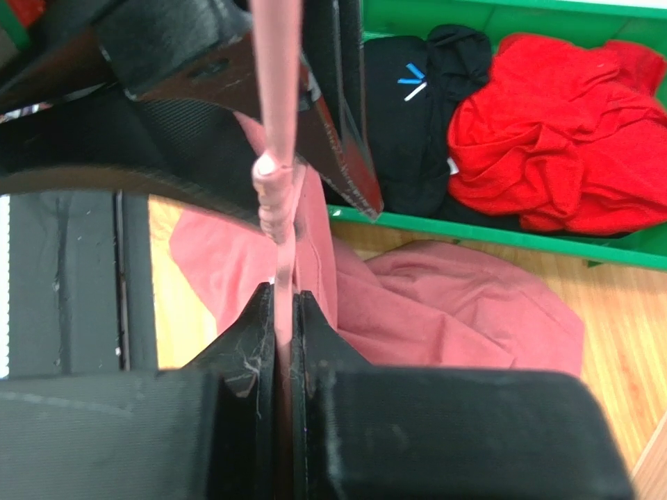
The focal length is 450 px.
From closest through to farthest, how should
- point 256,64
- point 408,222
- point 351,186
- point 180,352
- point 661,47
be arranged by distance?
1. point 256,64
2. point 351,186
3. point 408,222
4. point 180,352
5. point 661,47

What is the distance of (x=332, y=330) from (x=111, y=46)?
0.236 ft

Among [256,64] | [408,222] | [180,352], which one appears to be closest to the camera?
[256,64]

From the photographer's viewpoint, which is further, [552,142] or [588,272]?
[588,272]

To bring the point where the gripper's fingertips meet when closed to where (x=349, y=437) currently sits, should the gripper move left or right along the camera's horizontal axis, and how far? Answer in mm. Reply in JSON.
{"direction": "right", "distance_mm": 16}

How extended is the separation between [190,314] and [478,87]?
36.1 centimetres

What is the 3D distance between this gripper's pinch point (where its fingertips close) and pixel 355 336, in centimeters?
28.6

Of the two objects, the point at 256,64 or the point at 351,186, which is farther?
the point at 351,186

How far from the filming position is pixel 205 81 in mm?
74

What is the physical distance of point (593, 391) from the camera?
1.427 ft

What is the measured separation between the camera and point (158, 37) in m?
0.062

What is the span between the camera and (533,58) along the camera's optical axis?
1.493ft

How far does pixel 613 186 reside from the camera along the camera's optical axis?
40.5 cm

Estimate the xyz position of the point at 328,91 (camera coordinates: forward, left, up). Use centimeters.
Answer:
(13.1, 0.2, 4.6)

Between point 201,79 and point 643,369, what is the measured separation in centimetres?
49.8

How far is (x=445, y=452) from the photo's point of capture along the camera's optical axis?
0.032m

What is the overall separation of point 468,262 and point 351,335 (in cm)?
13.6

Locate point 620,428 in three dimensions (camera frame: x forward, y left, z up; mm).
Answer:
(429, -258, -162)

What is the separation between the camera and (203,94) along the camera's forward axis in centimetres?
8.1

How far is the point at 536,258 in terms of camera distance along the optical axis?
1.505 feet

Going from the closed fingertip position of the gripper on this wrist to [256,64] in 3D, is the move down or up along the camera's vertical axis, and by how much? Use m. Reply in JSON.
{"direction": "up", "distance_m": 0.050}

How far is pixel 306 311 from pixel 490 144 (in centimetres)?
36.0

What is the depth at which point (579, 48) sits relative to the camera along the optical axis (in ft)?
1.502

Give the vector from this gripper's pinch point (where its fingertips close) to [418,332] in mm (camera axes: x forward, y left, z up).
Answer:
(273, -92, -60)

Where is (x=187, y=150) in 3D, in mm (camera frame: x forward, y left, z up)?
(121, 41, 28)

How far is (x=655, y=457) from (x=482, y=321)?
0.177m

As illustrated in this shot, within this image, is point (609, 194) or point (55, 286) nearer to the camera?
point (609, 194)
